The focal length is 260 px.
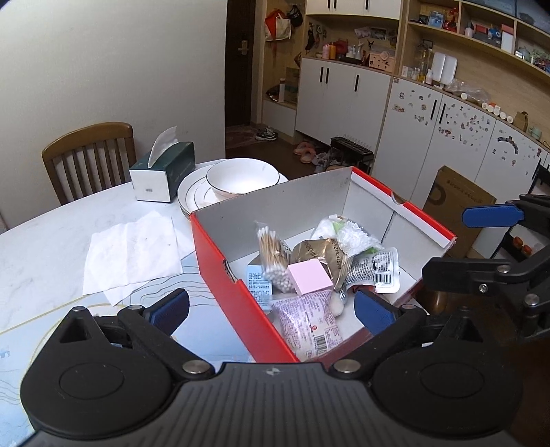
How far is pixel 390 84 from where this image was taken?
1.527m

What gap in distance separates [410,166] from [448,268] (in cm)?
187.2

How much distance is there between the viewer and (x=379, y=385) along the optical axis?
1.94 inches

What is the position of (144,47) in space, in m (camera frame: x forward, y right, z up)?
(0.790, -0.544, 0.772)

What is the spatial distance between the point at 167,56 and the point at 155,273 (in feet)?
3.377

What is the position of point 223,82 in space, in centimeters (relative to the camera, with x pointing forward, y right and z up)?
(112.0, -24.2, 73.0)

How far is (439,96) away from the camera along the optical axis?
49.85 inches

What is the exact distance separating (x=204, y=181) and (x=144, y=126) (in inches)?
32.29

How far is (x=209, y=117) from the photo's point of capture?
1.196 m

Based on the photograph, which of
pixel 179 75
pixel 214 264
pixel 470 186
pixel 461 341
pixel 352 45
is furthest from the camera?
pixel 352 45

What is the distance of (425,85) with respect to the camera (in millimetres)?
1319

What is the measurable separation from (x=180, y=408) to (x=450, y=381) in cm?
6.4

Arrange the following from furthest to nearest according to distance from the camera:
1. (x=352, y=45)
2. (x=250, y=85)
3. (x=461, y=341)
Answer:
(x=250, y=85) > (x=352, y=45) > (x=461, y=341)

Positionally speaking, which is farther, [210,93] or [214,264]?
[210,93]

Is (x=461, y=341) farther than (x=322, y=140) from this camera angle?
No

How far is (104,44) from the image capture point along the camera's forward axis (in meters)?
0.671

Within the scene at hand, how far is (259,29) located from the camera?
7.491 ft

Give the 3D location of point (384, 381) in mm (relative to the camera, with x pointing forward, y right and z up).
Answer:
(50, 27, -37)

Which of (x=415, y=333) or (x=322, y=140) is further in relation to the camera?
(x=322, y=140)

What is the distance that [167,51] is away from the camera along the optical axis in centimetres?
86.5

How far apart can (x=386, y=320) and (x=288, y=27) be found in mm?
3120

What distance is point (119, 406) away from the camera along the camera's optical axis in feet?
0.127

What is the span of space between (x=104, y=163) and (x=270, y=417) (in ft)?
4.071
